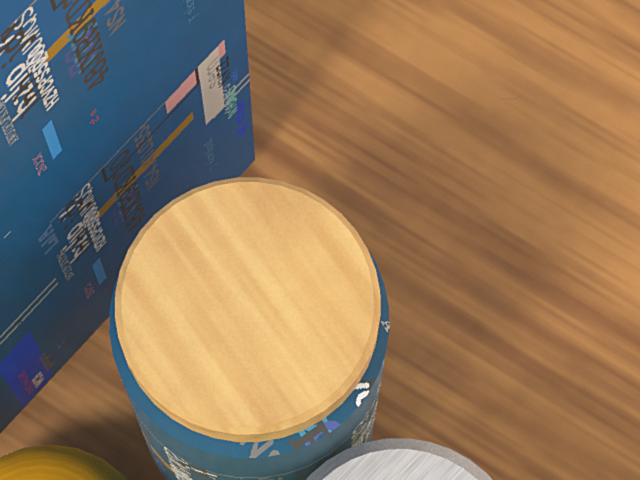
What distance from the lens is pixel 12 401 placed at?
0.682m

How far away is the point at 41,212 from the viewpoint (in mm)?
570

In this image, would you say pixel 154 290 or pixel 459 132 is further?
pixel 459 132

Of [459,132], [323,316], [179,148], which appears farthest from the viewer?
[459,132]

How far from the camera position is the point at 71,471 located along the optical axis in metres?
0.638

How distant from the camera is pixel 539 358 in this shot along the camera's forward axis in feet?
2.323

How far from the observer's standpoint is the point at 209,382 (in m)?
0.550

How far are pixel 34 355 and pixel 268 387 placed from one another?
14.1cm

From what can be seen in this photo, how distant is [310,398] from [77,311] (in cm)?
14.7

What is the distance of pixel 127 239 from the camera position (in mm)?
662

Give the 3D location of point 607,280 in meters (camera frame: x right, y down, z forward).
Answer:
(0.104, 0.015, 0.717)

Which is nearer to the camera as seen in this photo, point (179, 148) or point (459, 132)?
point (179, 148)

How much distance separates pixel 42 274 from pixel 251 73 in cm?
15.8

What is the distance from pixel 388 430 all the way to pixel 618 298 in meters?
0.096

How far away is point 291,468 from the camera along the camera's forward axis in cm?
59.1

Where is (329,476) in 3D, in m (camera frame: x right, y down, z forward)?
(0.003, 0.069, 0.584)

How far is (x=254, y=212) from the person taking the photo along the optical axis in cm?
56.4

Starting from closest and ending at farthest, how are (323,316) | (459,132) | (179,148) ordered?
(323,316) < (179,148) < (459,132)

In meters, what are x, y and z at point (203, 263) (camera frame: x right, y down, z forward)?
(-0.033, 0.007, 0.560)

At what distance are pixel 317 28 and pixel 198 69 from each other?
0.498 ft

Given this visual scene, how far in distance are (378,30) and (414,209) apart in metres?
0.071

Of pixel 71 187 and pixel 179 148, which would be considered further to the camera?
pixel 179 148

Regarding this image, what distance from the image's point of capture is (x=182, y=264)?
1.837ft
